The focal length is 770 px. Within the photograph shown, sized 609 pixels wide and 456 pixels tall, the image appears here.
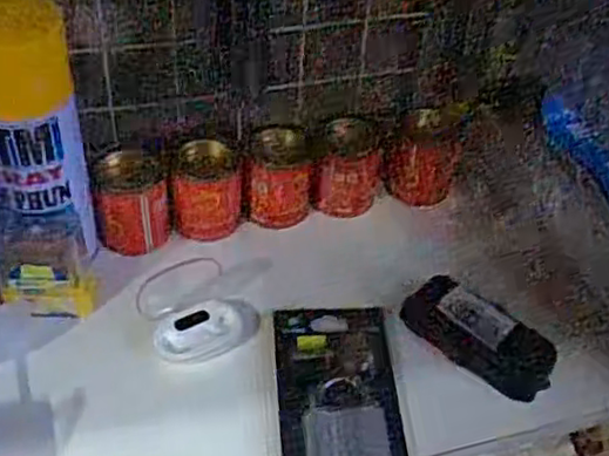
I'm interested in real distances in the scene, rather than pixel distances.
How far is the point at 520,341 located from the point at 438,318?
5.9cm

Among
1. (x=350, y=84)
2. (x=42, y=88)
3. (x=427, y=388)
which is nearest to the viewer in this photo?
(x=42, y=88)

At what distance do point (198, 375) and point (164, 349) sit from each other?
3.1cm

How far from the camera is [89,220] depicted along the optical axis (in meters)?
0.571

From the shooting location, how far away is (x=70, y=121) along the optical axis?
0.509 meters

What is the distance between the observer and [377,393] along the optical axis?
49.6 centimetres

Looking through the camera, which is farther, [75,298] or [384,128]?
[384,128]

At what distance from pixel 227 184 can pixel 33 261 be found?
0.515ft

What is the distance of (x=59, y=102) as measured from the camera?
49.3cm

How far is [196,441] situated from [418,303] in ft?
0.618

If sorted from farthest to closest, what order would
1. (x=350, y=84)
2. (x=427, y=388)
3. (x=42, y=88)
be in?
(x=350, y=84), (x=427, y=388), (x=42, y=88)

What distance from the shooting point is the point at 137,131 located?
1.919ft

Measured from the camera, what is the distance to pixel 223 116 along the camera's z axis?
598 mm

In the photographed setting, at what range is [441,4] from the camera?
609 mm

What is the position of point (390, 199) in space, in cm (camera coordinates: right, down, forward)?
(7.2, -2.4, 65.3)

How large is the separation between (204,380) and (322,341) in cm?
8.5

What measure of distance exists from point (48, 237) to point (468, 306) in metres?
0.298

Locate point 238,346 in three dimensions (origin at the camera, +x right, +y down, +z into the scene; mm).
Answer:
(-46, 83, 536)

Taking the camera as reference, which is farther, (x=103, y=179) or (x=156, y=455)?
(x=103, y=179)

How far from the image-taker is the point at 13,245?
1.689ft

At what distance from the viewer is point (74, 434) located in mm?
491

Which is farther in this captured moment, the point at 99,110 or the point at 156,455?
the point at 99,110

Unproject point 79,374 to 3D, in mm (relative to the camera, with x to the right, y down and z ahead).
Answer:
(-155, 101, 525)
